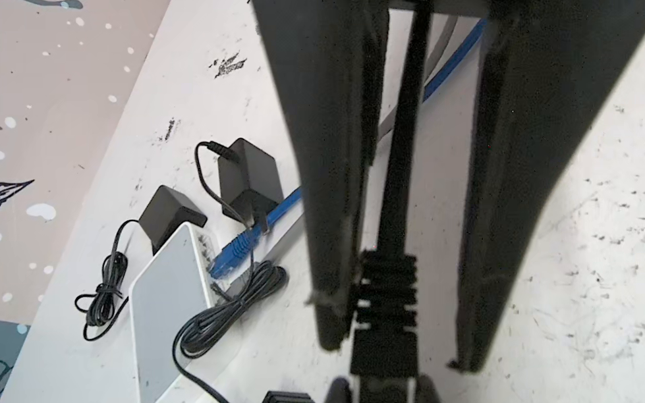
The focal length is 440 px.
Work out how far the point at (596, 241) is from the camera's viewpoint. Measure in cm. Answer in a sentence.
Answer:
The camera is 17.0 cm from the point at (596, 241).
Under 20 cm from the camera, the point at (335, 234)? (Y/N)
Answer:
Y
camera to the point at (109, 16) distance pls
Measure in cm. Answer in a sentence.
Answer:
It's 65.5 cm away.
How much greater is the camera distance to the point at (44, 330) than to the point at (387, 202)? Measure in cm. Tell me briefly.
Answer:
38.8 cm more distance.
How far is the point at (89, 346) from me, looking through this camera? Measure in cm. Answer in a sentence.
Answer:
That's 41.4 cm.
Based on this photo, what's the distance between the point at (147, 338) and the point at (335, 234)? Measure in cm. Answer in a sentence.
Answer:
It comes to 27.9 cm.
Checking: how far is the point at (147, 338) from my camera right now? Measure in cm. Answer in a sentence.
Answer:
It's 32.0 cm away.
